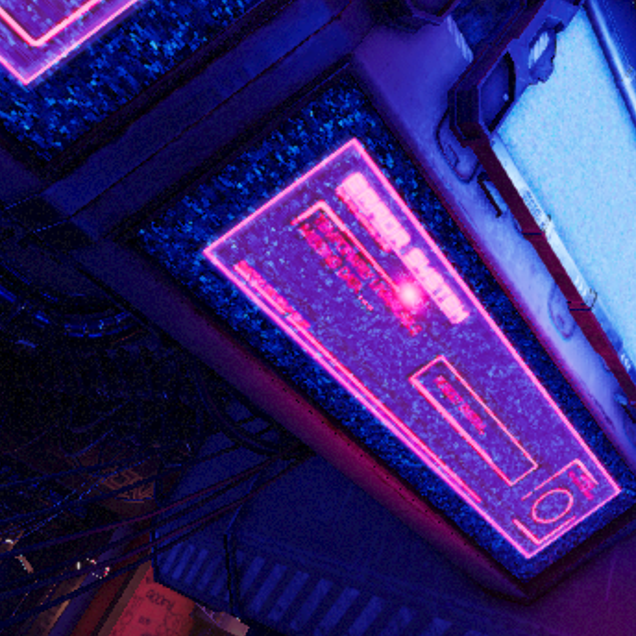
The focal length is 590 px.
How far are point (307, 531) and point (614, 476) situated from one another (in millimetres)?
4116

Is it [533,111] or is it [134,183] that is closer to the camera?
[134,183]

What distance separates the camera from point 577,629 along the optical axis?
502 centimetres

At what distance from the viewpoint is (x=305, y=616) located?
7.70m

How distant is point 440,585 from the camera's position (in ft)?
20.1

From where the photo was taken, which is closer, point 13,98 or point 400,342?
point 13,98

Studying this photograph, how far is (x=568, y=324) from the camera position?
399cm

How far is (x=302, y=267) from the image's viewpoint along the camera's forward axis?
3329mm

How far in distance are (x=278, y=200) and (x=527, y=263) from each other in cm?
167

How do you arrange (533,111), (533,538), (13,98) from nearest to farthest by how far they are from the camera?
(13,98)
(533,111)
(533,538)

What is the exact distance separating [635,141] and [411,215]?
6.60ft

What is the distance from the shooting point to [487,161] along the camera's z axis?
2974 millimetres

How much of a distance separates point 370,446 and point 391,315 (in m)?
1.04

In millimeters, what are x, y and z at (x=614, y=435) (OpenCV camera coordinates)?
(2334, 919, 4454)

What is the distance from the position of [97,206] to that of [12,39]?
2.47ft

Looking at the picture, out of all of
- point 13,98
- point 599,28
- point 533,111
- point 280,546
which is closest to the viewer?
point 13,98

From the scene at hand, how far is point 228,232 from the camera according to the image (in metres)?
3.16

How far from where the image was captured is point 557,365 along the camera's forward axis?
3889 mm

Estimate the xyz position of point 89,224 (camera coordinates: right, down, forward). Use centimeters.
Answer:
(-103, -46, 296)

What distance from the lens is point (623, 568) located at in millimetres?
5023

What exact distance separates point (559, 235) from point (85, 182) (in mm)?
2572

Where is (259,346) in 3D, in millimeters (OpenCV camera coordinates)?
(-304, 142, 3574)
